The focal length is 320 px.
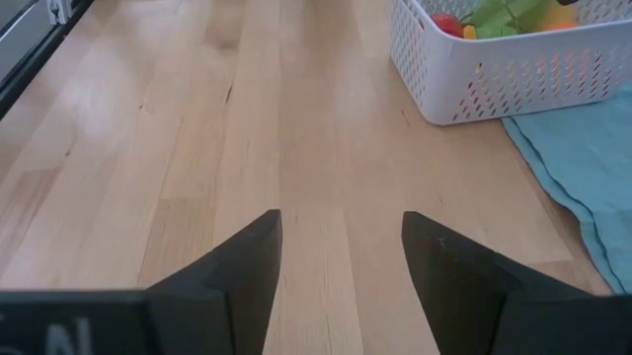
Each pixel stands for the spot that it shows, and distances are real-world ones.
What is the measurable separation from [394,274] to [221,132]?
190 mm

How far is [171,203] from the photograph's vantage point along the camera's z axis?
9.67 inches

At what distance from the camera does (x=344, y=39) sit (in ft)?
1.223

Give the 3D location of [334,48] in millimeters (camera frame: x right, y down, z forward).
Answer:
(22, -143, 362)

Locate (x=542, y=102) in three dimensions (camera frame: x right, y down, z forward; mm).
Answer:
(189, -61, 264)

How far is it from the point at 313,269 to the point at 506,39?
7.65 inches

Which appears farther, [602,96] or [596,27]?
[602,96]

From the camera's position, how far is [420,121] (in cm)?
28.5

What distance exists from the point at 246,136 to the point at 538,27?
0.967 ft

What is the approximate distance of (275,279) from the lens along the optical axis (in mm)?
92

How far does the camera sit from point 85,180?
0.264 meters

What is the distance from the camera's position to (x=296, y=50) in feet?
1.193

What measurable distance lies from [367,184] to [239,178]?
102mm

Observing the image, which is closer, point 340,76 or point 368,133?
point 368,133

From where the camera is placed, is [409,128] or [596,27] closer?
[596,27]

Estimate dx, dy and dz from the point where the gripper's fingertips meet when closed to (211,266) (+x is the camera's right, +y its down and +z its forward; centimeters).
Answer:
(-3.2, 0.1, -4.3)

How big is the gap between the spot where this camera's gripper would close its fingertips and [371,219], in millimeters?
125

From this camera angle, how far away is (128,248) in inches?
8.82

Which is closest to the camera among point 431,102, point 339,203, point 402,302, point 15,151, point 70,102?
point 402,302

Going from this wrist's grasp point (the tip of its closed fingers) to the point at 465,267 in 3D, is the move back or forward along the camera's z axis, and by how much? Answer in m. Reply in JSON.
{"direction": "back", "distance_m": 0.039}

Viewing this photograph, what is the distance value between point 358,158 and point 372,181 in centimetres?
2.6

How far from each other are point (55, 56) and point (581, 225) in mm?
553

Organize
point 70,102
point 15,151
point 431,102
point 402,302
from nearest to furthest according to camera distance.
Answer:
point 402,302 < point 431,102 < point 15,151 < point 70,102

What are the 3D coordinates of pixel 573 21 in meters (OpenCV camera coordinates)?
(0.252, -0.150, 0.310)

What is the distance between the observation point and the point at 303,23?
40.2cm

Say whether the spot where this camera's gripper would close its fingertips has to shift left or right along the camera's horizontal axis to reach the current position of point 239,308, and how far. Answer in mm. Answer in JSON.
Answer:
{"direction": "left", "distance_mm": 25}

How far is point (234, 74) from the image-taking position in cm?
34.3
